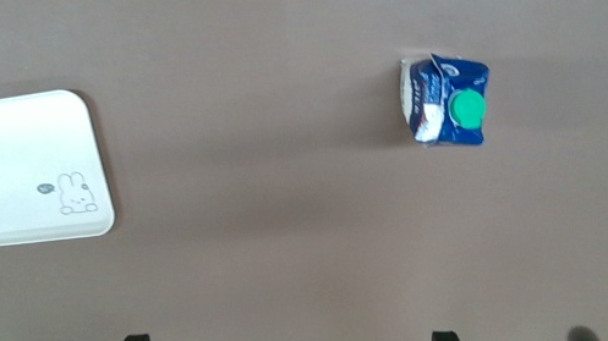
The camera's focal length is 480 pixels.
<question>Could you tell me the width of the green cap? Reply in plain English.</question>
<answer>Maybe 3.2 centimetres.</answer>
